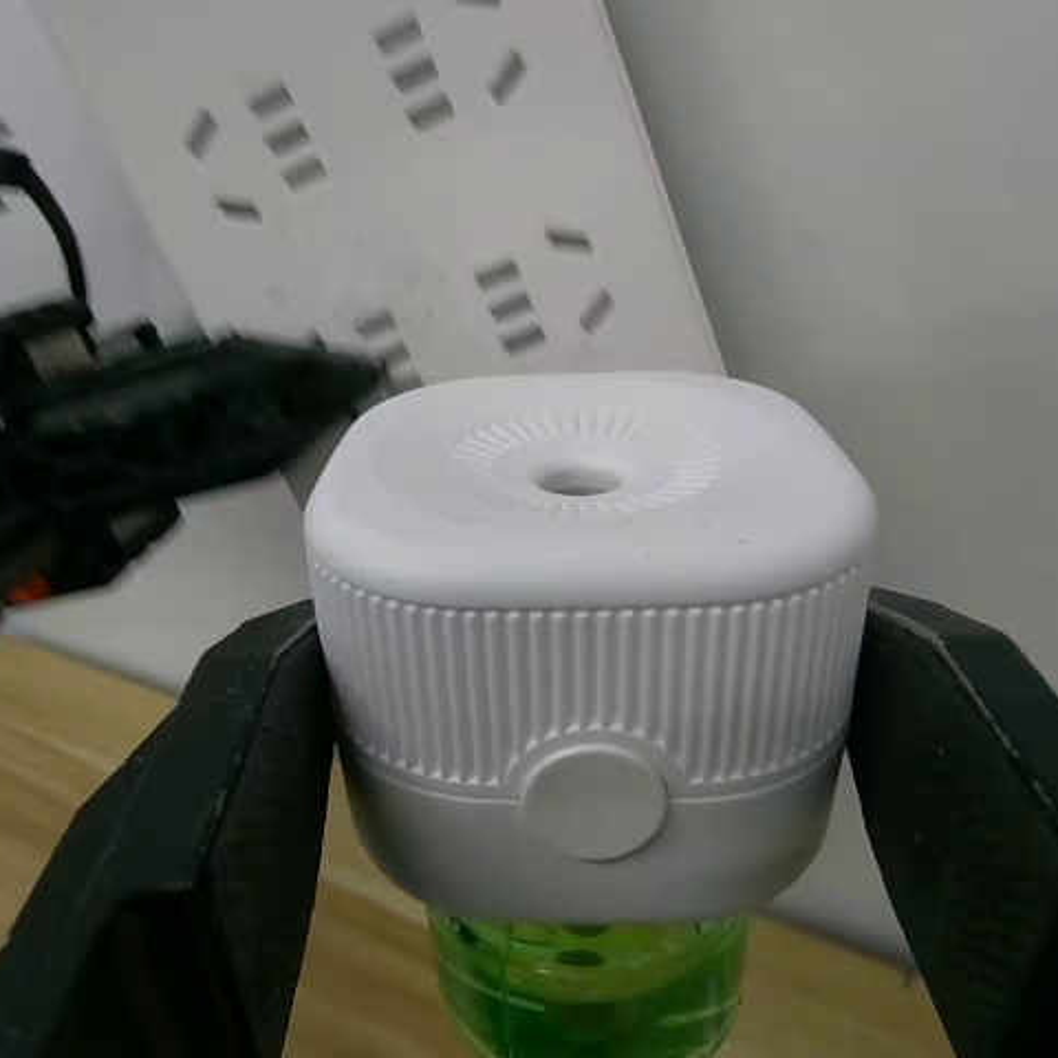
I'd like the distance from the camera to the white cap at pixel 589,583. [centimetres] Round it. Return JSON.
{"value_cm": 7}
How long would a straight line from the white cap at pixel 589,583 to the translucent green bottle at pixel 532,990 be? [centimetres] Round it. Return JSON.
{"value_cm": 5}
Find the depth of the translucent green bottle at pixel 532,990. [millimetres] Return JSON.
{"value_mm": 92}
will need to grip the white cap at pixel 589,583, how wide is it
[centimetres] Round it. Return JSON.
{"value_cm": 5}
